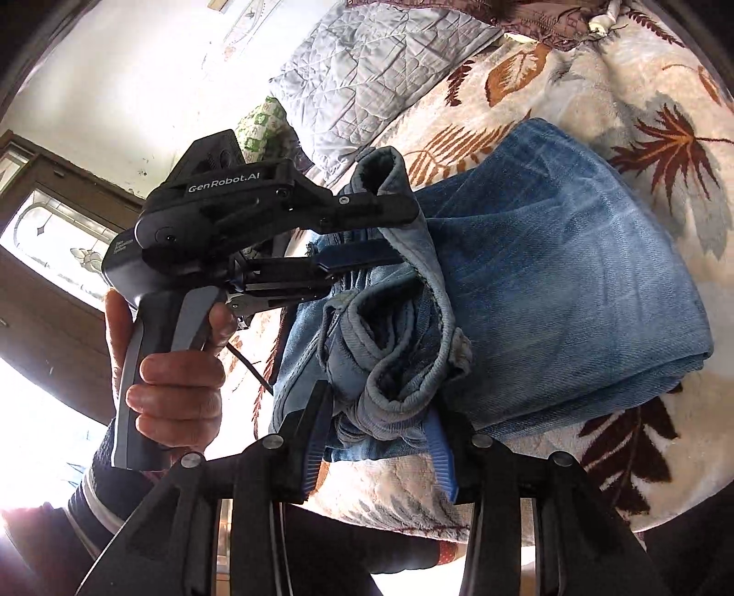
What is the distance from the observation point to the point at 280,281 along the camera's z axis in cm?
17.8

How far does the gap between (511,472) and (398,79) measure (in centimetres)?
52.6

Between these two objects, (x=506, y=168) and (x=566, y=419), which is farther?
(x=506, y=168)

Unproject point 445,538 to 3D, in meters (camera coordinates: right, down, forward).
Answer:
(0.048, 0.149, 0.139)

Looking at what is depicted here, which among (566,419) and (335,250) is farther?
(335,250)

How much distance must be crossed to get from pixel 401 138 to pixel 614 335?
41.5 centimetres

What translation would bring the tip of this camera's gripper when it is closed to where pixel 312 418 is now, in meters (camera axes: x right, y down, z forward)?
(-0.023, 0.001, -0.035)

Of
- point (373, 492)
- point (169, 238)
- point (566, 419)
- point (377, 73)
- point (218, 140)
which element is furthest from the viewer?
point (377, 73)

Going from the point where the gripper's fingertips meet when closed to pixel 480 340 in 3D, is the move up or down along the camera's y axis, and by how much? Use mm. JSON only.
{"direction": "up", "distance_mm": 24}

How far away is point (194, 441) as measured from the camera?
11.8cm

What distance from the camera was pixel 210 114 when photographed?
0.75m

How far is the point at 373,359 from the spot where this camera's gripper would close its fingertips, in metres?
0.02

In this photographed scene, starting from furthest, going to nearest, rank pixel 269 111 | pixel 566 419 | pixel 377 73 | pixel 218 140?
pixel 269 111 → pixel 377 73 → pixel 218 140 → pixel 566 419

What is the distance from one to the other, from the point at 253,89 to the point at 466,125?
2.906 ft

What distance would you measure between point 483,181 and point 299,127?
0.51 metres

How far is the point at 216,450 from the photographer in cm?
46.0

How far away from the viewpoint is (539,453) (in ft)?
0.34

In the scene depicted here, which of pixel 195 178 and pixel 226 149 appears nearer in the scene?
pixel 195 178

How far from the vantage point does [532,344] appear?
4.11 inches

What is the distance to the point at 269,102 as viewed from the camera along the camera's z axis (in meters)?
0.56

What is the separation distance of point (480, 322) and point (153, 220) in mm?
165

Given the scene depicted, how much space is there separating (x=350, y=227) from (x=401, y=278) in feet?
0.12

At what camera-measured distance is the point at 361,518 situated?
18.7 centimetres

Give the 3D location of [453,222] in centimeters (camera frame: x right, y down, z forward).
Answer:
(4.9, -5.6, 16.0)

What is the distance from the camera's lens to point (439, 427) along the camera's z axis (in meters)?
0.09

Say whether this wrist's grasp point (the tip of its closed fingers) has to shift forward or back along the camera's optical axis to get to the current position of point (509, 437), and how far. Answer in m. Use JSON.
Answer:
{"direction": "back", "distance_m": 0.025}

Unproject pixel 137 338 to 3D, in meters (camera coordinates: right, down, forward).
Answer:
(-0.127, 0.013, 0.113)
